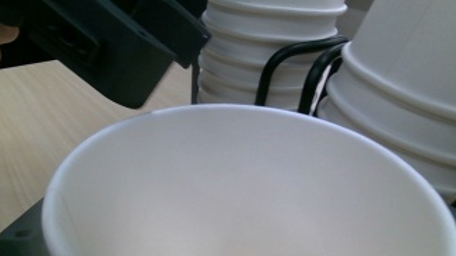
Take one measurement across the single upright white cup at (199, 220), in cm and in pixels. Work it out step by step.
Real size ≈ 8.2 cm
Endpoints: (42, 220), (453, 220)
Size in pixels = 453 − 42 = 411 px
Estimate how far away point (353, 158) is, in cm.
8.3
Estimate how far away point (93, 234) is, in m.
0.08
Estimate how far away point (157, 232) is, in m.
0.10
